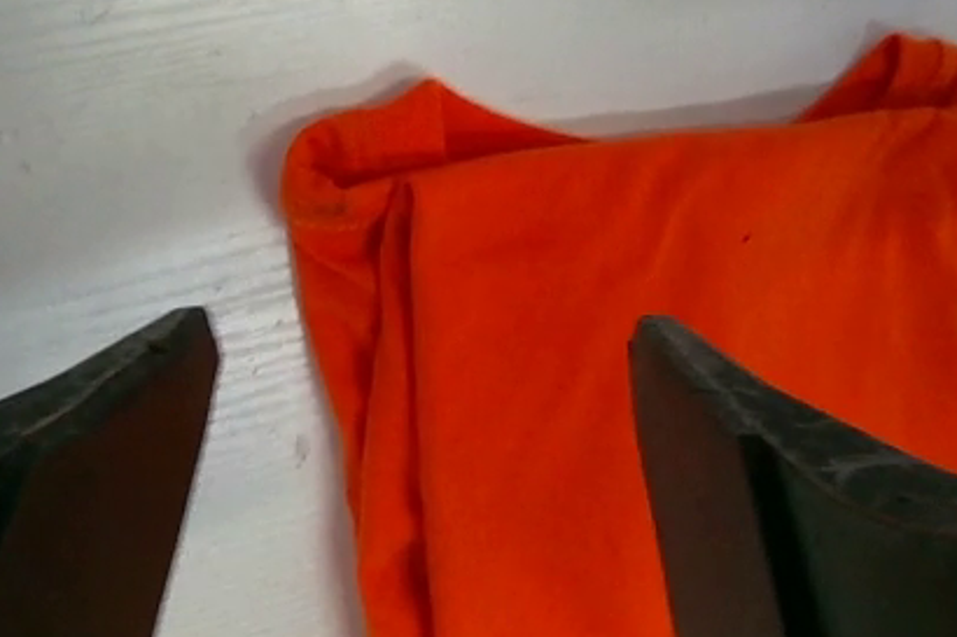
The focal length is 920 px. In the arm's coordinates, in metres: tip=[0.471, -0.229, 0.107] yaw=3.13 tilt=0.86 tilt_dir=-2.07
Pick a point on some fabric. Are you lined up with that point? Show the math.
Fabric: at (482, 255)
Going straight down, the gripper lands at: (263, 252)
Error right in the picture ≈ 0.048 m
Error up in the picture ≈ -0.001 m
Picture right, in the arm's axes = (cos(yaw), sin(yaw)) = (cos(3.13), sin(3.13)) = (-1.000, 0.012)
Picture up, in the arm's axes = (-sin(yaw), cos(yaw)) = (-0.012, -1.000)
Move = error right × picture right + error up × picture up = 0.048 × (-1.000, 0.012) + (-0.001) × (-0.012, -1.000) = (-0.048, 0.002) m
Target = tip + move = (0.471, -0.229) + (-0.048, 0.002) = (0.423, -0.227) m
Length of the move = √((-0.048)² + 0.002²) = 0.048 m
Lined up (within 0.02 m)? 0.048 ≥ 0.02, so no
